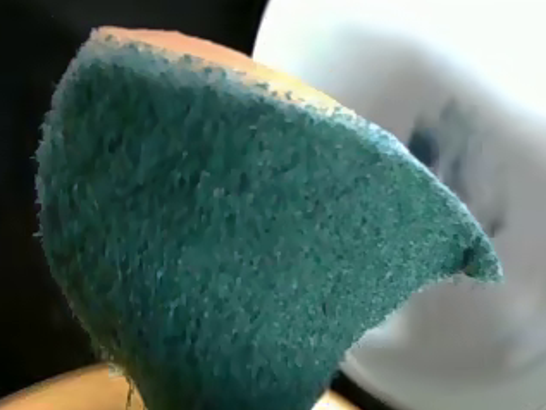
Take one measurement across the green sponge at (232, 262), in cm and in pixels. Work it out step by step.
Physical span ≈ 5.0 cm
Edges: (60, 83), (336, 369)
Span in pixels = sqrt((336 - 60)^2 + (369 - 83)^2) = 397 px
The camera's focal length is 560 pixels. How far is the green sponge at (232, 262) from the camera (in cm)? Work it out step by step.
Depth = focal length * physical span / span in pixels = 560 * 5.0 / 397 = 7.1 cm
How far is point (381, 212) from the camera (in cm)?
7.2
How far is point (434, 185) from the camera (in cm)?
7.5
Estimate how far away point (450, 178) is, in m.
0.21
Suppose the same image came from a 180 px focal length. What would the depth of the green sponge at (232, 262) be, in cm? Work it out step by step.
Depth = focal length * physical span / span in pixels = 180 * 5.0 / 397 = 2.3 cm
